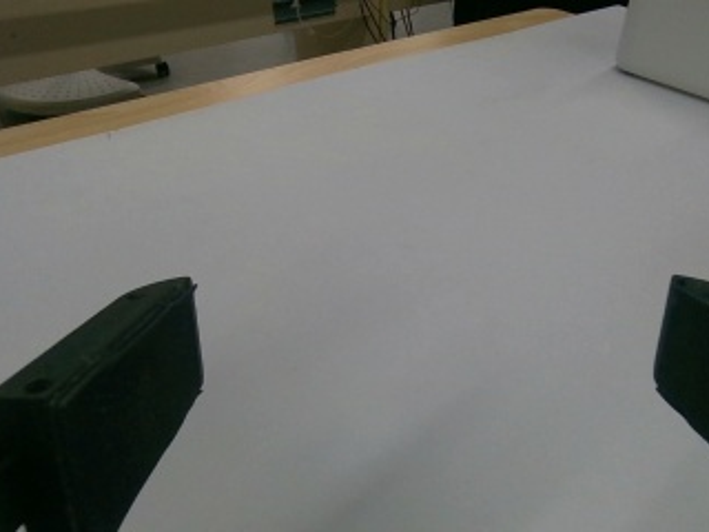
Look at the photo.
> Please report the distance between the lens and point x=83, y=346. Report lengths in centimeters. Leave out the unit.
7
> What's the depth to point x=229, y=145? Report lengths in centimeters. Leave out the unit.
32
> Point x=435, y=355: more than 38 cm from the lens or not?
no
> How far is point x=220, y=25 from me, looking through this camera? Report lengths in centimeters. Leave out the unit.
136
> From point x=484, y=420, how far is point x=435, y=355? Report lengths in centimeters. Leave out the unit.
3
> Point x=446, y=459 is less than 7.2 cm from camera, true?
no
